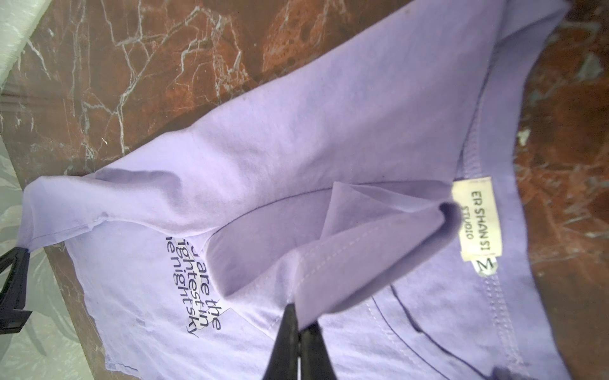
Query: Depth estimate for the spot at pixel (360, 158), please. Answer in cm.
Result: 12.9
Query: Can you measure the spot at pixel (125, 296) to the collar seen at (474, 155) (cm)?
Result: 44.8
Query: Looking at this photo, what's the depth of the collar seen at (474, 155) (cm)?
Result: 10.7
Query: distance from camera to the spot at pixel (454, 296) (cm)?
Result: 12.4
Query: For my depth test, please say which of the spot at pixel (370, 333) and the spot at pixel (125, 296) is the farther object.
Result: spot at pixel (125, 296)
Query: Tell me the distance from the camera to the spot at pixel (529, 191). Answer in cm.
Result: 10.2
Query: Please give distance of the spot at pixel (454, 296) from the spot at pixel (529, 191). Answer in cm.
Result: 6.4
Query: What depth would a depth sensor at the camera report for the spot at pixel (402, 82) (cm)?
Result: 10.8
